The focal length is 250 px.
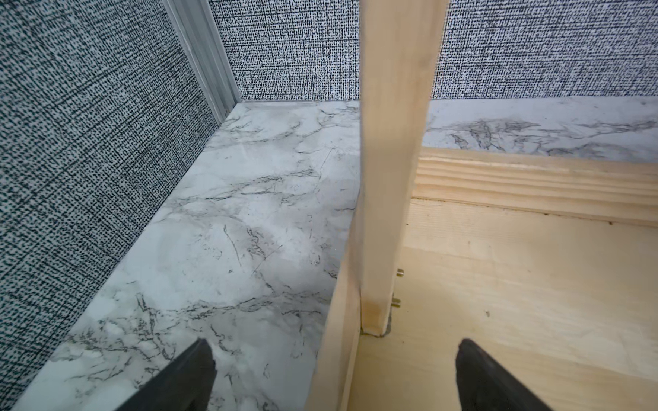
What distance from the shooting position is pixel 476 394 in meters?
0.078

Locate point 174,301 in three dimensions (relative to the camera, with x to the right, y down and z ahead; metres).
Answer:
(-0.124, 0.073, 0.199)

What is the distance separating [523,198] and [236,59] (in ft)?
1.447

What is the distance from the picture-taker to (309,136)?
32.9cm

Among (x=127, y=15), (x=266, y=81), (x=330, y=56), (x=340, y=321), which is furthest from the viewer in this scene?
(x=266, y=81)

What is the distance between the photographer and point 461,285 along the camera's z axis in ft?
0.601

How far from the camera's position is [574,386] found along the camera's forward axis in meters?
0.142

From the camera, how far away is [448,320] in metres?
0.169

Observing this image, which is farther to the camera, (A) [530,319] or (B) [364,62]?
(A) [530,319]

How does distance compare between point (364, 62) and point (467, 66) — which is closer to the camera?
point (364, 62)

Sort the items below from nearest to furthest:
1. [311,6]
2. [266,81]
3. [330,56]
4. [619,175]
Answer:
[619,175] < [311,6] < [330,56] < [266,81]

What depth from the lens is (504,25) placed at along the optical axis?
1.085 feet

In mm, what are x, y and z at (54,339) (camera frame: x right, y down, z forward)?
(-261, 119, 234)

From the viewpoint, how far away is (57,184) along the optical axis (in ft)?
0.777

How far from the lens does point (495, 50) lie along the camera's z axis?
13.73 inches

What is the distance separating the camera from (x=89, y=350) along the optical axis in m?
0.180

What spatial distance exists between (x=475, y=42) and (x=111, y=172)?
1.595 feet

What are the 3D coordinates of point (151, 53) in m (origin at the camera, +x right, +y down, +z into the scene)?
(-0.230, -0.184, 0.324)

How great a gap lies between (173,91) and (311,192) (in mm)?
267

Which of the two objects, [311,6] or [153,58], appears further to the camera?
[311,6]

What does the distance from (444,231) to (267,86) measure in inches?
14.65

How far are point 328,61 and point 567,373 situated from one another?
427mm

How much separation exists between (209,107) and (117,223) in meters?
0.233
